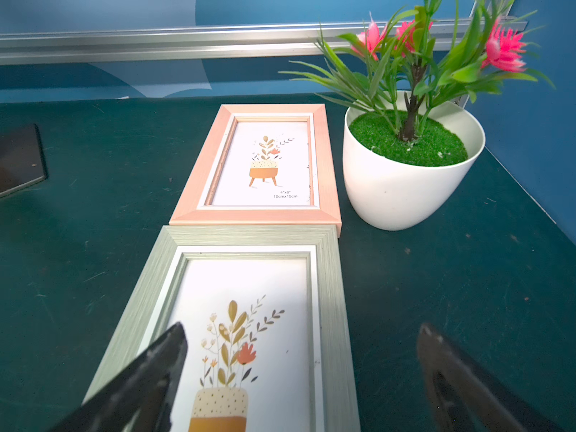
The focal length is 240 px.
Distance of point (145,198) relative to point (293,396) (centimeters)? 24.1
Not the pixel distance, the real one: how far is point (15,173) from point (181,257) (centimeters)? 27.3
Point (181,257) — depth (centimeters)? 21.2
Is point (145,198) or is point (330,332) the farther one from the camera? point (145,198)
